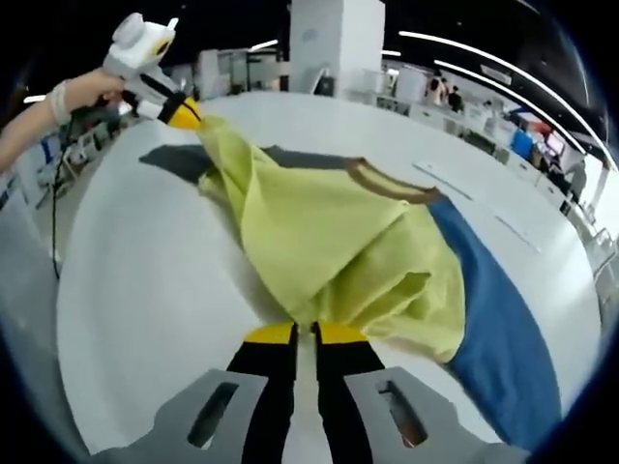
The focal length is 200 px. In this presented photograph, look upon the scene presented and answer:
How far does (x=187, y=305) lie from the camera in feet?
0.406

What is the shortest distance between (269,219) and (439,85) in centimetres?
468.3

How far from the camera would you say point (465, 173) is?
0.329 meters

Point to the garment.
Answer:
[329,242]

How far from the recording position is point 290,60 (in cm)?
240.1

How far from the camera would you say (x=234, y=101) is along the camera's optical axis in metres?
0.921

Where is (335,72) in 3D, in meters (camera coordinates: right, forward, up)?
(0.380, 2.065, 2.086)

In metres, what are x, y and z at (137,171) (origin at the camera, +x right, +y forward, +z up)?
(-0.342, 0.300, 0.125)

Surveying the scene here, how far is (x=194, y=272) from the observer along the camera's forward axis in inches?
5.74

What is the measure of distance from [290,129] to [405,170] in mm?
279

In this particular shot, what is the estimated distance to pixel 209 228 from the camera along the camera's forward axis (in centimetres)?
18.3

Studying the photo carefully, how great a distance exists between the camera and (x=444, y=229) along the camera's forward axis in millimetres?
187

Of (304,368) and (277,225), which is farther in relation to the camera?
(277,225)

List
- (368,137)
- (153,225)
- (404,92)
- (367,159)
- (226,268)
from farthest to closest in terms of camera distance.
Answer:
(404,92)
(368,137)
(367,159)
(153,225)
(226,268)

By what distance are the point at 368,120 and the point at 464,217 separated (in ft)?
1.615

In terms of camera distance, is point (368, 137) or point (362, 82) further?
point (362, 82)

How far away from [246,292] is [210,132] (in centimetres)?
20.1

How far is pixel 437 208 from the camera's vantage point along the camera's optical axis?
0.211 metres
